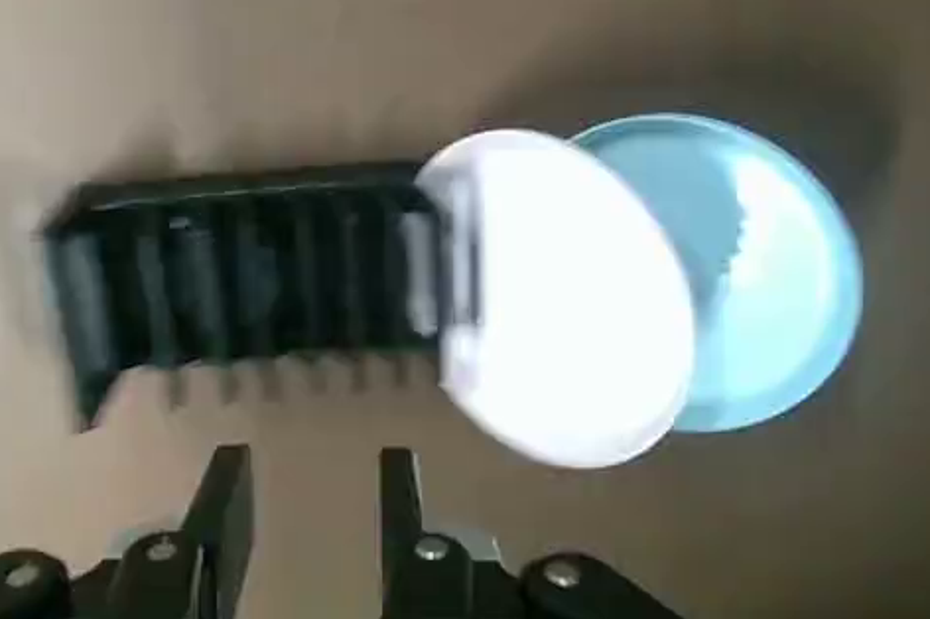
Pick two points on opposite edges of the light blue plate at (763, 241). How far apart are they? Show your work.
Actual size ≈ 18.3 cm
Opposite edges: (687, 115), (790, 407)
Size in pixels = sqrt((790 - 687)^2 + (407 - 115)^2) = 310 px
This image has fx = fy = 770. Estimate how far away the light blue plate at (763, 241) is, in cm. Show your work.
Distance = focal length * actual size / size in pixels = 770 * 18.3 / 310 = 45.5 cm
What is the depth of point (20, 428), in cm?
52.3
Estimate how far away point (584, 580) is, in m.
0.099
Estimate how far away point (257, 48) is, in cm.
44.8
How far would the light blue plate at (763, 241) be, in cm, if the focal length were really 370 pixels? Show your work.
Distance = focal length * actual size / size in pixels = 370 * 18.3 / 310 = 21.8 cm
